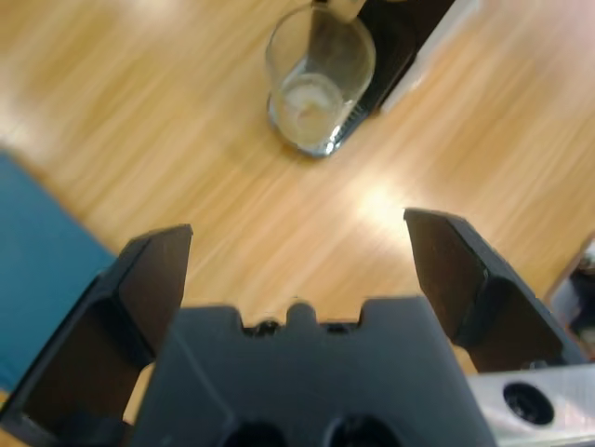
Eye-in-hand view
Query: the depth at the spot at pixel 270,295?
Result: 0.287 m.
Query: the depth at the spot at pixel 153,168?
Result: 0.278 m.
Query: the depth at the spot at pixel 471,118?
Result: 0.304 m.
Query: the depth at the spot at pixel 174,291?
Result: 0.100 m.
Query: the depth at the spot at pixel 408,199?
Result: 0.299 m.
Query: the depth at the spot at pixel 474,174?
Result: 0.305 m.
